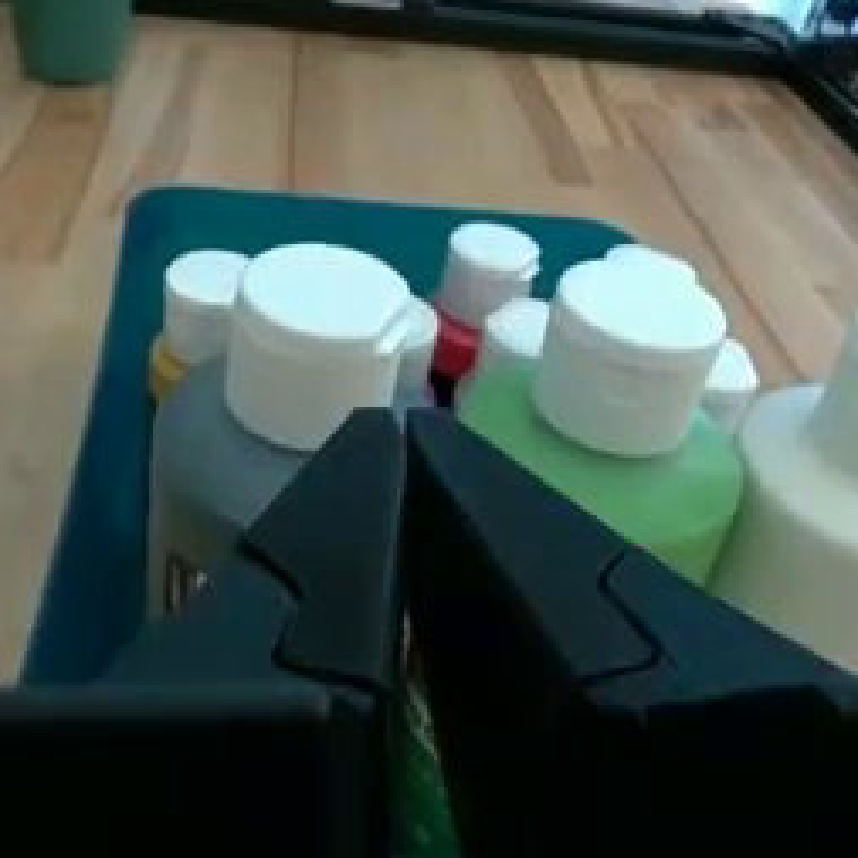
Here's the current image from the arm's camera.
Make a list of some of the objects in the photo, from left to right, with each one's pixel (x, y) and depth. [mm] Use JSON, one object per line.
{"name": "yellow paint bottle", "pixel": [198, 286], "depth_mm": 283}
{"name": "gray paint bottle", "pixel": [317, 334], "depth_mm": 159}
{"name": "teal plastic bin", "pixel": [347, 218], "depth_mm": 405}
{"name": "red paint bottle", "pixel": [486, 269], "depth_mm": 309}
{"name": "green paint bottle", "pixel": [608, 415], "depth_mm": 173}

